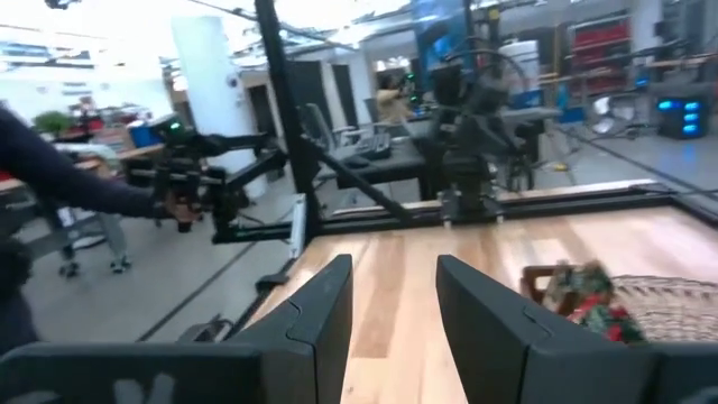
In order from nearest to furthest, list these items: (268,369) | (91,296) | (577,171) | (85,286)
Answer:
(268,369)
(91,296)
(85,286)
(577,171)

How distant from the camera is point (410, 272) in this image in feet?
2.036

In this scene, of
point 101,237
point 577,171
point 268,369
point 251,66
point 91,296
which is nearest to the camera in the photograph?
point 268,369

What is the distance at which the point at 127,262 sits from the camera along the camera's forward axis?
3405mm

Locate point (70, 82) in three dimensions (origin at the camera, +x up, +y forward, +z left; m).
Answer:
(1.432, 4.238, 3.408)

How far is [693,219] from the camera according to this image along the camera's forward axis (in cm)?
61.6

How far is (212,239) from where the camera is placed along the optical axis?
0.932m

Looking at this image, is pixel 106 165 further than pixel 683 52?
No

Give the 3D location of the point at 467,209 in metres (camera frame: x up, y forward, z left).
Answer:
(-0.011, 0.779, -0.230)

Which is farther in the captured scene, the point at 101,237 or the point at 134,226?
the point at 134,226

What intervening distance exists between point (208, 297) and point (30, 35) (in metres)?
3.890

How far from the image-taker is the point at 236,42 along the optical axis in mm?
4548

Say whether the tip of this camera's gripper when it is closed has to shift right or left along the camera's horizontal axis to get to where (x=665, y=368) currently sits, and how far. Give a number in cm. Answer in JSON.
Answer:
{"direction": "right", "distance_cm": 2.0}

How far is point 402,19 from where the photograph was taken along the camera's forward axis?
15.201 feet

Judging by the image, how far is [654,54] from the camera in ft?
14.465

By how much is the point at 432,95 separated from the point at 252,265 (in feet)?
8.494

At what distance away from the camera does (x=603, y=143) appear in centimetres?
432.9

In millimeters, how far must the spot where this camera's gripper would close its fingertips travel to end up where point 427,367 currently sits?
347

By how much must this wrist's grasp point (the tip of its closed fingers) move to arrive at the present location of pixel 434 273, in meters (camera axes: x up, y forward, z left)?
(-0.096, 0.493, -0.113)

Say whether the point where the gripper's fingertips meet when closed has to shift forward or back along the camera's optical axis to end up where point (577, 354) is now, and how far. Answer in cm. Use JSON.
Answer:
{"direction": "back", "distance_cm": 6.1}

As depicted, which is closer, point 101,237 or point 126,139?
point 126,139

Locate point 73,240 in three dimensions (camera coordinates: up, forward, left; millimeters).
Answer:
(-338, 3344, 2657)

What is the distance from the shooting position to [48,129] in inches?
117.06

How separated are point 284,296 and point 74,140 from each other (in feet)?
12.415

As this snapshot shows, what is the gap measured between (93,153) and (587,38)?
5619 mm

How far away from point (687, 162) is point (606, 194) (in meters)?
3.491

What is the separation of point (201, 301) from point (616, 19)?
550.8 centimetres
